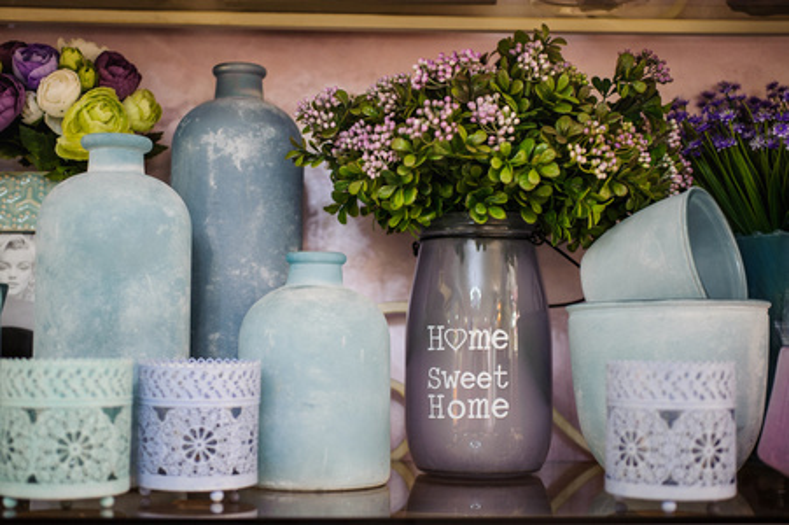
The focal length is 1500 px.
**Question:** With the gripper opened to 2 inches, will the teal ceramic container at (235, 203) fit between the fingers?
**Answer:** no

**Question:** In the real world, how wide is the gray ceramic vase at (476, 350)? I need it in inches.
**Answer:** roughly 4.5 inches

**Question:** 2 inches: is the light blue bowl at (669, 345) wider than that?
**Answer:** yes

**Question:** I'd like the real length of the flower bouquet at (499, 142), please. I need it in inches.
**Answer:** roughly 12.0 inches

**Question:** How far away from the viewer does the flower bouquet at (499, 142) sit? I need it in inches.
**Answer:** roughly 44.9 inches

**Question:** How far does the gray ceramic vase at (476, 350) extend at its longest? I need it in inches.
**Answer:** roughly 7.9 inches

